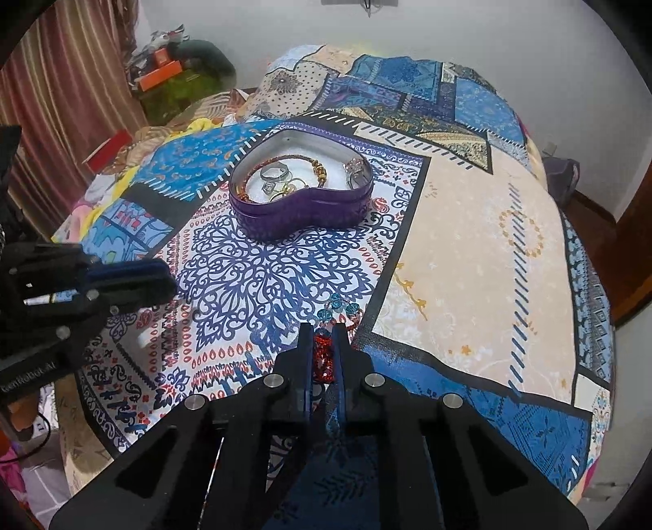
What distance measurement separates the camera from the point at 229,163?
238mm

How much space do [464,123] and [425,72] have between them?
0.768 feet

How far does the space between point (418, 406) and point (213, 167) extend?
26.8cm

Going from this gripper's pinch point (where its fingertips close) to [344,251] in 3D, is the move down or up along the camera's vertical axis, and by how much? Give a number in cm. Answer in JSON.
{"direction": "up", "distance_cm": 4.8}

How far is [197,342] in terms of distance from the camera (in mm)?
128

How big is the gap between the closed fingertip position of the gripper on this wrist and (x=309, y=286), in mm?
30

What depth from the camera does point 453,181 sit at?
205 millimetres

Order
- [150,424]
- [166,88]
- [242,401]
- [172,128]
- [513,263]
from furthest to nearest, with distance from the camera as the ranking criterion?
[166,88], [172,128], [513,263], [150,424], [242,401]

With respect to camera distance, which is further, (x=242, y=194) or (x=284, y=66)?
(x=284, y=66)

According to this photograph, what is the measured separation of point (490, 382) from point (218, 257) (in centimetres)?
18.7

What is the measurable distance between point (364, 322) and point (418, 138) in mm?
223

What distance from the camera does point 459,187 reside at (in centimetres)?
20.1

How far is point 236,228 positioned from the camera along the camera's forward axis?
0.585ft

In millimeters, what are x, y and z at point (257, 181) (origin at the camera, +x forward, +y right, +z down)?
(172, -44, -64)

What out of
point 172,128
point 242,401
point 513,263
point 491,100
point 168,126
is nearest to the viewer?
point 242,401

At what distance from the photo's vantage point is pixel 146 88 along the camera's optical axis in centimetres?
97.6

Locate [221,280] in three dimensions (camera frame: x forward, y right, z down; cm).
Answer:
(15.1, -6.0, 0.7)

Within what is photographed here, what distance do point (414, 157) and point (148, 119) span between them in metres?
1.98

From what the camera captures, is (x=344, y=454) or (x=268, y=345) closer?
(x=344, y=454)

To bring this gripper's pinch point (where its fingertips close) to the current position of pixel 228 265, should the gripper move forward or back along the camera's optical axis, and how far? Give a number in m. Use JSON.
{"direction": "forward", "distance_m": 0.029}

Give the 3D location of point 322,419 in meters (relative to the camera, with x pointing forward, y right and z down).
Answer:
(0.092, 0.002, 0.063)

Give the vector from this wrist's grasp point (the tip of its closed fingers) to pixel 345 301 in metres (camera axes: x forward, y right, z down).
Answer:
(0.004, 0.014, -0.019)

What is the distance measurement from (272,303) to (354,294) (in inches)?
1.80

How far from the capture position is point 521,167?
0.23 meters

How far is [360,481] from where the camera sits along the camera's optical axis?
6.9cm

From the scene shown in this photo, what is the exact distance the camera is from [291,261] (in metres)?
0.16

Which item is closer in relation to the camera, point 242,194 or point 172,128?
point 242,194
